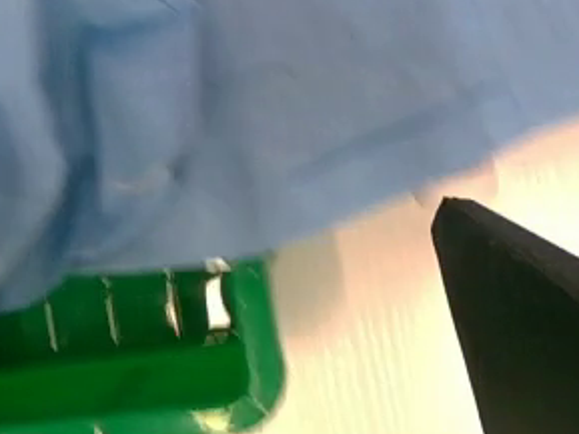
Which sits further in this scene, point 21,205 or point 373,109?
point 373,109

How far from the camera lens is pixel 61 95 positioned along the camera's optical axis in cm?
23.4

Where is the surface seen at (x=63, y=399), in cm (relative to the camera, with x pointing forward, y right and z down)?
(28.3, -8.1, 6.5)

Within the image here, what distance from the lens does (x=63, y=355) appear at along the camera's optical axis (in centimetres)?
32.4

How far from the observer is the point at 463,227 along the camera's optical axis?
14.3 centimetres

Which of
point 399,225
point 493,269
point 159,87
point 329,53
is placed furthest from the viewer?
point 399,225

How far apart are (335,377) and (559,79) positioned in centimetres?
13.9

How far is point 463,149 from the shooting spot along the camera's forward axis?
10.82 inches

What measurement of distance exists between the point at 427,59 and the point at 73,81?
0.12 metres

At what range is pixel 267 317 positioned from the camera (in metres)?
0.26

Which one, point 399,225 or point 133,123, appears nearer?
point 133,123

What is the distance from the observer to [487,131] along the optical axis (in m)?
0.28

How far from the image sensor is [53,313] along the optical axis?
323 millimetres

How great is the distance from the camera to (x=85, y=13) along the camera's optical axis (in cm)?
22.9

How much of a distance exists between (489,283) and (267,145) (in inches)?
5.19

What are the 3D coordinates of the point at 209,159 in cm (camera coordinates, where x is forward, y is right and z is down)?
(24.3, -2.5, -1.8)

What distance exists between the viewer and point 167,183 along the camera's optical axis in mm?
252

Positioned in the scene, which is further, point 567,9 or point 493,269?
point 567,9

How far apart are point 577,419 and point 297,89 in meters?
0.18

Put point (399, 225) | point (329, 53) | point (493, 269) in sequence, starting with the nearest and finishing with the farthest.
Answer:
point (493, 269), point (329, 53), point (399, 225)

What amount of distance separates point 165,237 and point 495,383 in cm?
15.0

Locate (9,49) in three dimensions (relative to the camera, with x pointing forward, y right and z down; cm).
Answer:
(21.9, -8.2, -4.9)

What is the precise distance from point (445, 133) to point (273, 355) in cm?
9.6
